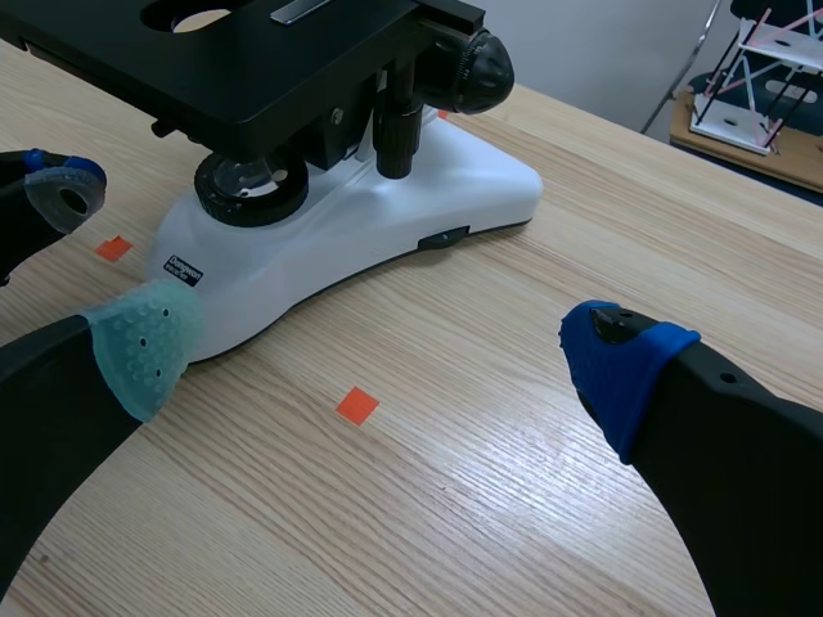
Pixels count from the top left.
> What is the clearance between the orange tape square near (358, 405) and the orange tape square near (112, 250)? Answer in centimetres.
Roughly 19.6 cm
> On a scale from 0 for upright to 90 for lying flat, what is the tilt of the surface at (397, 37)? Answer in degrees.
Roughly 2 deg
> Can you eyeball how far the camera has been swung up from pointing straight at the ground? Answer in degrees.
Roughly 34 deg
